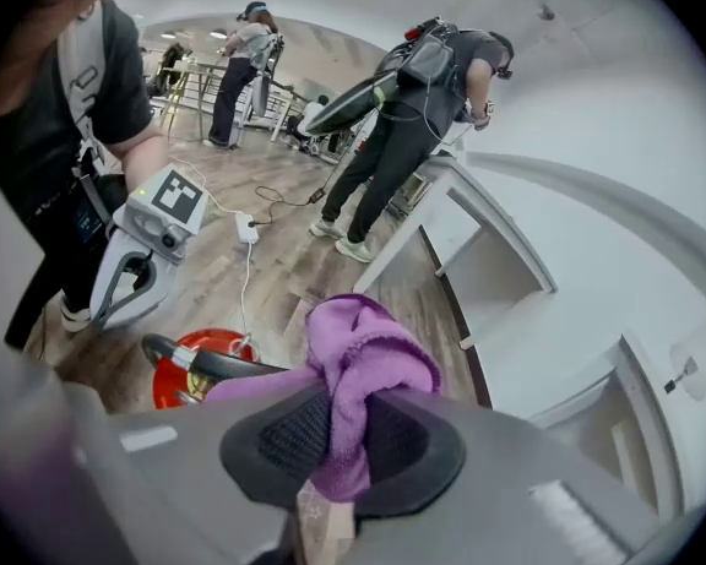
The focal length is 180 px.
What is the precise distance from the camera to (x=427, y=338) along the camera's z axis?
3.376 ft

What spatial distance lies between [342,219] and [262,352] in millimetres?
1220

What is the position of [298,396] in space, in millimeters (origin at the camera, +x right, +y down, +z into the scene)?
(-25, 52, 75)

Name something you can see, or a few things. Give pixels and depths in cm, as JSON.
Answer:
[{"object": "cloth", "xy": [367, 343], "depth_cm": 8.8}]

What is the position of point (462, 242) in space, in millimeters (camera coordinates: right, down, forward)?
(1141, -426, 1770)

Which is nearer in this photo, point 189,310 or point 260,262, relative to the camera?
point 189,310

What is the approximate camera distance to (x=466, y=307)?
4.423 ft

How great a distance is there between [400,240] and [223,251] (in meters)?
0.76

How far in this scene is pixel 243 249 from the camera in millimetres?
770

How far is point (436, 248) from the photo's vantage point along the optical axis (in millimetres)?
2187

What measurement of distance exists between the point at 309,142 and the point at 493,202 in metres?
3.18

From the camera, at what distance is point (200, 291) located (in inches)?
21.25

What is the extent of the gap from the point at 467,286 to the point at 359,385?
166.5cm

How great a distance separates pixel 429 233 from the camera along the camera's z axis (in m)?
2.55

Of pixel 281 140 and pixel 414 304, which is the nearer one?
pixel 414 304

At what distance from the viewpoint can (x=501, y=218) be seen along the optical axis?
604mm

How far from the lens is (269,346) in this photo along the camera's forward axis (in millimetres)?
557

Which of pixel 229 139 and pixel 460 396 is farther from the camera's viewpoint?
pixel 229 139
